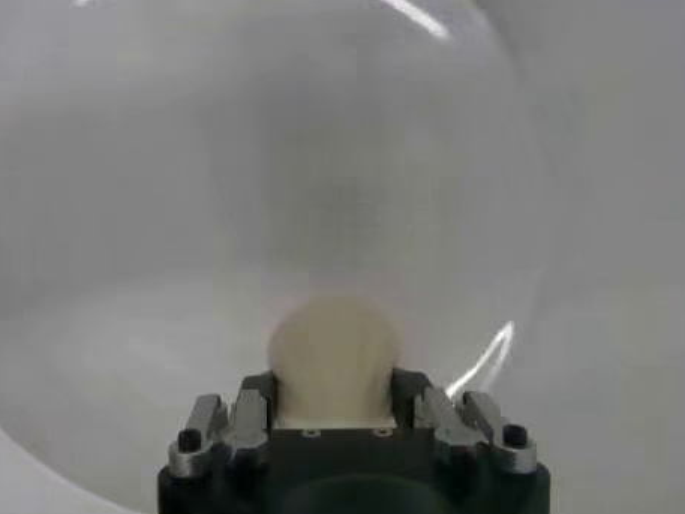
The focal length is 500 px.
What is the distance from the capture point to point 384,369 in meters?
0.222

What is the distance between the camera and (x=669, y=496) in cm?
34.5

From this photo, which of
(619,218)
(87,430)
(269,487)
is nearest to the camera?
(269,487)

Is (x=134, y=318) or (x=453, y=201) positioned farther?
(x=453, y=201)

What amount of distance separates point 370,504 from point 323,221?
6.52 inches

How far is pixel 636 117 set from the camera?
0.317 metres

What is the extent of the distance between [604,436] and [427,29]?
27.7cm

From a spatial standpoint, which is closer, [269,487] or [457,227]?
[269,487]

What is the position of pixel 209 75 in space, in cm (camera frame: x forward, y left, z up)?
(24.9, 6.8, 9.2)

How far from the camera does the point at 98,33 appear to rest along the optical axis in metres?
0.232

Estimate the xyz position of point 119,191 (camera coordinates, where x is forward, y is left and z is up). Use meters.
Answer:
(0.242, 0.113, 0.033)

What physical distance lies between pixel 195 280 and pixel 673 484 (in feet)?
1.143

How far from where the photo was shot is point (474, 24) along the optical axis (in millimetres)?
268

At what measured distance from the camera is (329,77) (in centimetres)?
26.4

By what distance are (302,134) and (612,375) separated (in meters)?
0.251

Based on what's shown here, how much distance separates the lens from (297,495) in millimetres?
131

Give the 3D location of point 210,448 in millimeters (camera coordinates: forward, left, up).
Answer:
(146, 40, -58)

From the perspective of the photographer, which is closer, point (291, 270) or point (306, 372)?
point (306, 372)

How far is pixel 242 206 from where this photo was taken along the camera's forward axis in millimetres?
258

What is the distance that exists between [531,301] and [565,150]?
94mm

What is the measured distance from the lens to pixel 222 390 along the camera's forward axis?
0.852ft

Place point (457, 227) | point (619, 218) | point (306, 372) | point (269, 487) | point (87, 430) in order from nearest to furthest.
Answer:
point (269, 487)
point (306, 372)
point (87, 430)
point (457, 227)
point (619, 218)

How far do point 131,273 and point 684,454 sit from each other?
1.241 ft
